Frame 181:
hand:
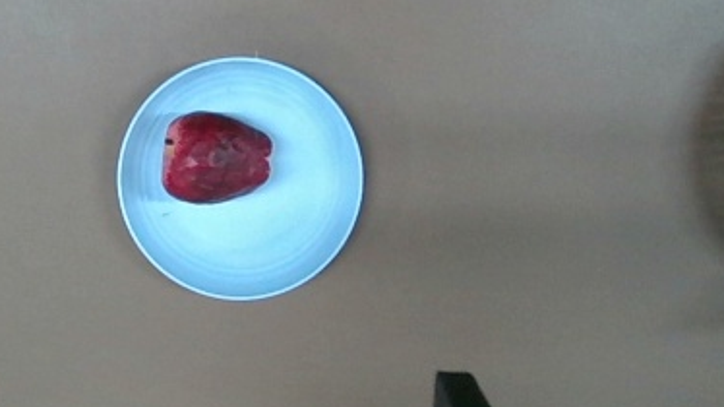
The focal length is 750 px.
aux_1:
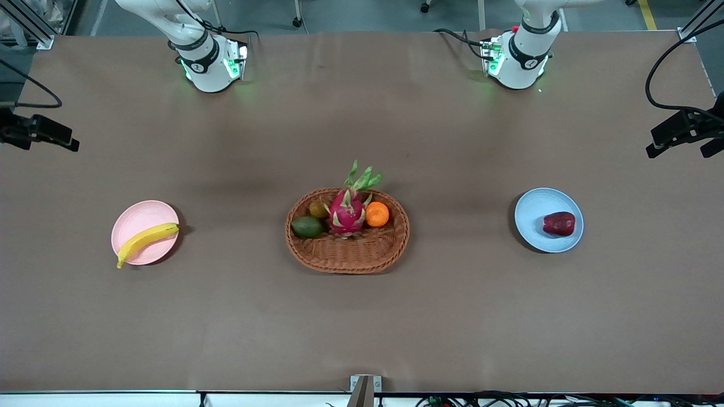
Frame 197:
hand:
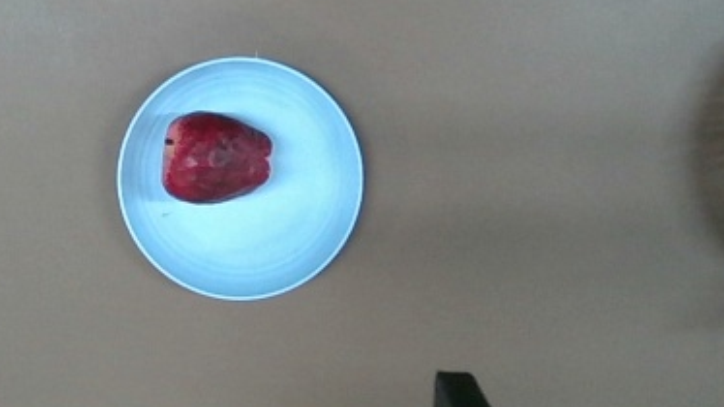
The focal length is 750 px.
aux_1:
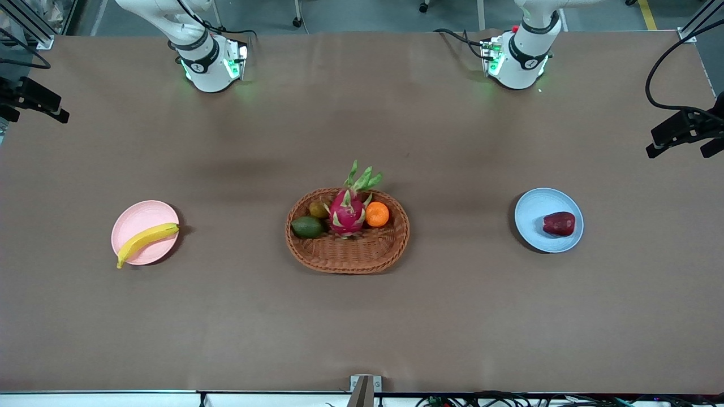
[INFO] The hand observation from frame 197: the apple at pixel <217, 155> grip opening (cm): 8.2
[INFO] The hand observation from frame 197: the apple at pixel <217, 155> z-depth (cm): 56.6
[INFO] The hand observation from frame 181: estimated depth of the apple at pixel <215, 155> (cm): 56.5
